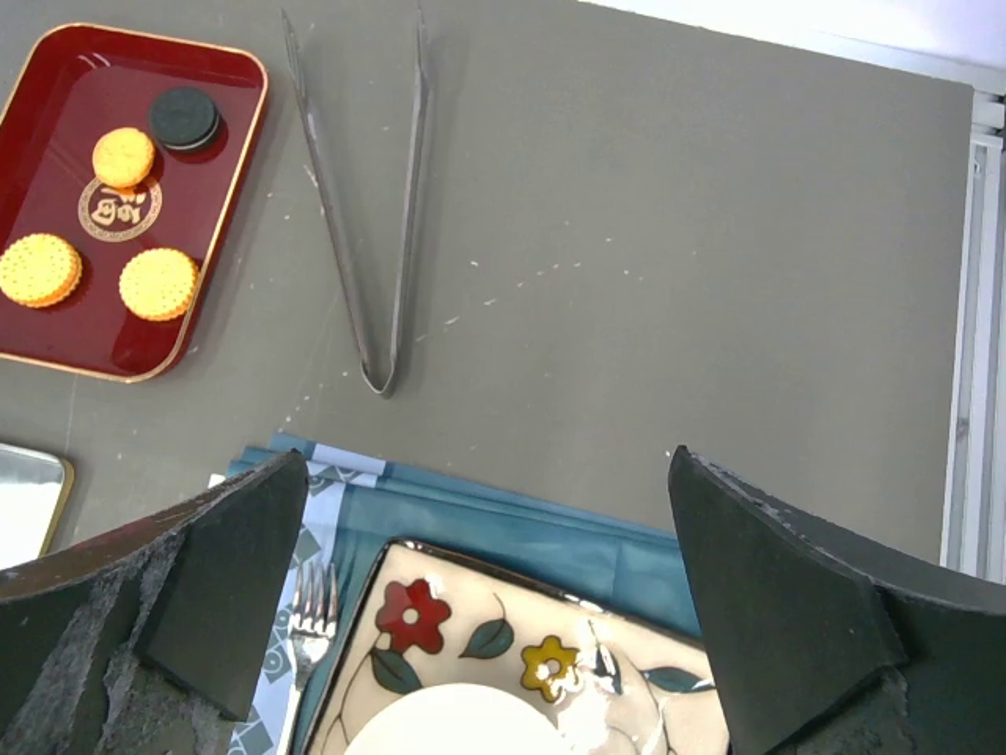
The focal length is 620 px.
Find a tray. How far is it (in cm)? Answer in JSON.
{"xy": [91, 79], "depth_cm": 43.2}
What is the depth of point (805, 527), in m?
0.099
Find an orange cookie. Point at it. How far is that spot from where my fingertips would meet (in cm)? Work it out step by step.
Where the fingertips would meet: pixel (487, 466), depth ≈ 14.9 cm
Orange cookie: pixel (159, 276), depth ≈ 38.5 cm
Ahead = object depth - fingertip depth = 38.5 - 14.9 = 23.6 cm
Right of the fingertips ≈ -21.3 cm
Down from the fingertips ≈ -8.7 cm
Distance = √(ahead² + right² + down²) = √(23.6² + (-21.3)² + (-8.7)²) = 33.0 cm
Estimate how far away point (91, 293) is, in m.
0.394
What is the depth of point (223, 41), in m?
0.445
